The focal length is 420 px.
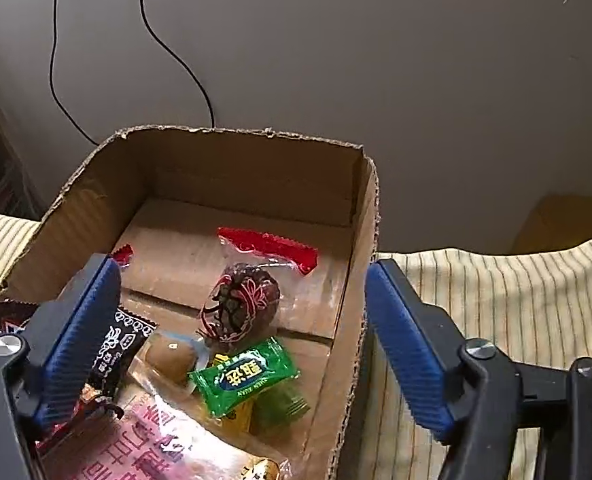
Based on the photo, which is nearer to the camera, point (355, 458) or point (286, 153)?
point (355, 458)

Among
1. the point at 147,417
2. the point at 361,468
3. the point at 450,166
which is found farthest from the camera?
the point at 450,166

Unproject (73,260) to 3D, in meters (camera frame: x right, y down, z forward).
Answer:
(-0.134, 0.017, 0.230)

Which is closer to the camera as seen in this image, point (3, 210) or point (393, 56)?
point (393, 56)

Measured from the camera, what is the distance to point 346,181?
0.809 ft

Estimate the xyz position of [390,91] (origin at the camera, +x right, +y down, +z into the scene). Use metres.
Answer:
(0.122, -0.181, 0.494)

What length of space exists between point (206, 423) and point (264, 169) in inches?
6.01

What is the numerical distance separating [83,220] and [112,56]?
0.36 metres

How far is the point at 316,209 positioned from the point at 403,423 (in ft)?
0.46

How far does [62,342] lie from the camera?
77 millimetres

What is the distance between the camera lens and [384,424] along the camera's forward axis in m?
0.20

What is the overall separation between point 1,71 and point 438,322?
0.73 m

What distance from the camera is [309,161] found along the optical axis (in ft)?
0.79

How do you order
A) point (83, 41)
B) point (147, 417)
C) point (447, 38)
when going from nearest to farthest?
point (147, 417)
point (447, 38)
point (83, 41)

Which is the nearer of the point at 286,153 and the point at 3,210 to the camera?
the point at 286,153

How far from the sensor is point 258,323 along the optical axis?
198mm

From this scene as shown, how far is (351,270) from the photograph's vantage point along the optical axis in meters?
0.24

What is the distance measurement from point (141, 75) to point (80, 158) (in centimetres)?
23.9

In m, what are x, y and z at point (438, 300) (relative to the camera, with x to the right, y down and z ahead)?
(0.085, 0.038, 0.240)

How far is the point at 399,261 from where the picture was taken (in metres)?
0.26

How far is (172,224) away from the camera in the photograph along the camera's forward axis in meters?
0.28

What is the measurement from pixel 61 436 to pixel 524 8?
55.3 centimetres

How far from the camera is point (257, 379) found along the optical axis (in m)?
0.18
